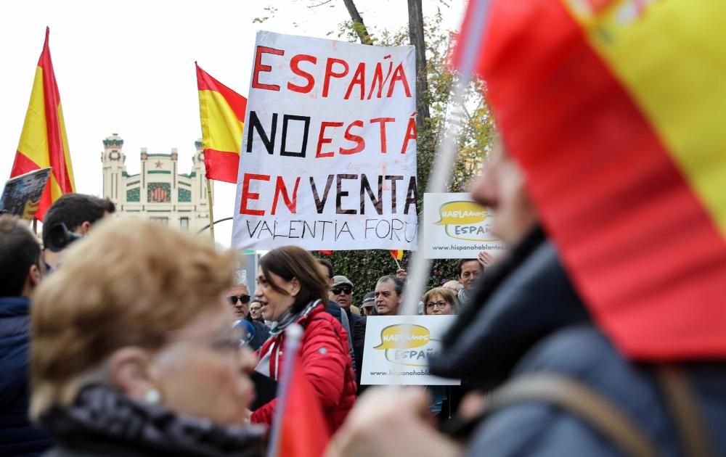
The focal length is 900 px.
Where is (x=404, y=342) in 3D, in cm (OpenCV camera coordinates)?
(7, 19, 150)

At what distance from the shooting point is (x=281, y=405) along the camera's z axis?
203 centimetres

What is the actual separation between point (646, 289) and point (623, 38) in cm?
32

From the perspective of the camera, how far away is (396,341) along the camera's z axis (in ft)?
22.2

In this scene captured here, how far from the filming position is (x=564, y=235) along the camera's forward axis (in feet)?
3.76

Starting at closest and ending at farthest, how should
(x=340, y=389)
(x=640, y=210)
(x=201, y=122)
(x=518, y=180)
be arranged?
(x=640, y=210) → (x=518, y=180) → (x=340, y=389) → (x=201, y=122)

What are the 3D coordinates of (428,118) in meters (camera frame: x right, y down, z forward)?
(1.24, -2.08, 16.94)

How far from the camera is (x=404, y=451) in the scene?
1.24m

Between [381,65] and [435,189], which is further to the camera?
[381,65]

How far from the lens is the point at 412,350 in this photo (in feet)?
22.1

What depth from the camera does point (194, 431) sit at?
62.2 inches

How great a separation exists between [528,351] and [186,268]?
702 millimetres

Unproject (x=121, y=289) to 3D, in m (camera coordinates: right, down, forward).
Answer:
(-0.42, 0.11, 1.57)

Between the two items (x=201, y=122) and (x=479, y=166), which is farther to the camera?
(x=479, y=166)

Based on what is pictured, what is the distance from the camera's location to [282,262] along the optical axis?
4.48m

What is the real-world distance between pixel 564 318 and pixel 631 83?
1.04 ft

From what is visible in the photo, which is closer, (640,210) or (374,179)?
(640,210)

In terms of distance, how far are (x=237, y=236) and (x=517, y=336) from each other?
5.63 meters

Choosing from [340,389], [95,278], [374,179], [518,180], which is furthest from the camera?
[374,179]

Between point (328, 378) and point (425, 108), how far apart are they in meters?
13.7

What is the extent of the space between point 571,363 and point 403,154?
6.04 meters

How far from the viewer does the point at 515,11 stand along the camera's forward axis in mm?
1156

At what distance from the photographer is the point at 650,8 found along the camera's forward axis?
114 cm
